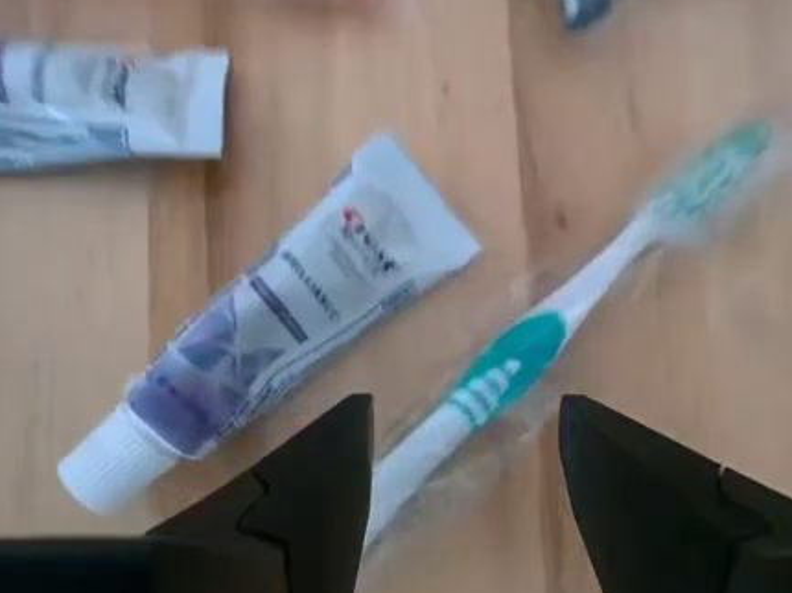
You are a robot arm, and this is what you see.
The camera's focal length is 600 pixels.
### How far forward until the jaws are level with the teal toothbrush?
3.4 cm.

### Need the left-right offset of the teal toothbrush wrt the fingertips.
2.4 cm to the right.

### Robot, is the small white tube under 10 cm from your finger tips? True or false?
True.

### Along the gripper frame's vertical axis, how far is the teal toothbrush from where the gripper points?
0.2 cm up.

